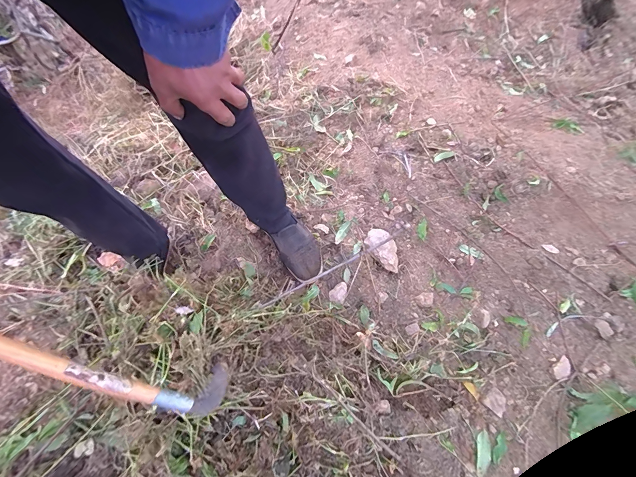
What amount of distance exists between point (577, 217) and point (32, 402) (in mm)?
1332

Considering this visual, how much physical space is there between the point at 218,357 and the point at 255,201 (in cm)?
31.6

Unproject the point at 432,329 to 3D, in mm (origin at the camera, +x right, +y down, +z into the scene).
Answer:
(265, 209, 732)

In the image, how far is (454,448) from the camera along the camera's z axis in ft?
2.091

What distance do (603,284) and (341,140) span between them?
0.786 metres

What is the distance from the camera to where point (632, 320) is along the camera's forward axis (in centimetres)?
70.8

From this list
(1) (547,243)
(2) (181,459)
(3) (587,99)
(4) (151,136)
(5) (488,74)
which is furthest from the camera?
(5) (488,74)

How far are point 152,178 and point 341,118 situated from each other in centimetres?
62.8

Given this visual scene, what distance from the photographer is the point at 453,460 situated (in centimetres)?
62.9

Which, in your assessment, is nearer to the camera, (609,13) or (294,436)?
(294,436)

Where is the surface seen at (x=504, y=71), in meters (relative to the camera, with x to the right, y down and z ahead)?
(0.788, -0.709, 1.344)

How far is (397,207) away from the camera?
34.31 inches

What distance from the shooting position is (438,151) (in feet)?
3.134

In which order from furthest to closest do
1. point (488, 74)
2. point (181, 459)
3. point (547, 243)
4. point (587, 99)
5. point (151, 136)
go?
1. point (488, 74)
2. point (587, 99)
3. point (151, 136)
4. point (547, 243)
5. point (181, 459)

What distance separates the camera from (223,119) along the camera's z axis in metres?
0.419

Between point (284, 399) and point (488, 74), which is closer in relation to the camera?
point (284, 399)

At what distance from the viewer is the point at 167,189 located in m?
0.926

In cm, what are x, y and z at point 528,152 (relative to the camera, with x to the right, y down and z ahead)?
(61.3, -25.0, 92.5)

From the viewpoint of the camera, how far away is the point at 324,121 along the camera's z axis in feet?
3.589

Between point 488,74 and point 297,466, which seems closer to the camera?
point 297,466

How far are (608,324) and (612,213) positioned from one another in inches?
12.14

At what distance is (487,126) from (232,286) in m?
0.938

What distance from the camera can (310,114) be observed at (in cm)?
111.2
